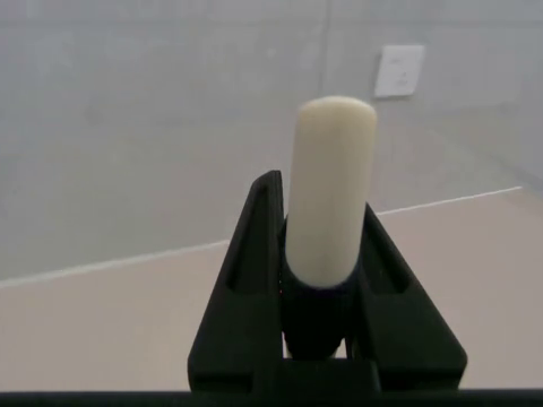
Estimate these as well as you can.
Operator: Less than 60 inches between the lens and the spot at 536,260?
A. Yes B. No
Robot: A
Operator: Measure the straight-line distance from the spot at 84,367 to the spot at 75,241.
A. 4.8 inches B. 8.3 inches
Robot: B
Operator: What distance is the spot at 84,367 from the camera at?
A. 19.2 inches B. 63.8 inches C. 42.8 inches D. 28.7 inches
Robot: A
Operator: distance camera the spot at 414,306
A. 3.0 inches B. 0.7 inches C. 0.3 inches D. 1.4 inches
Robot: A
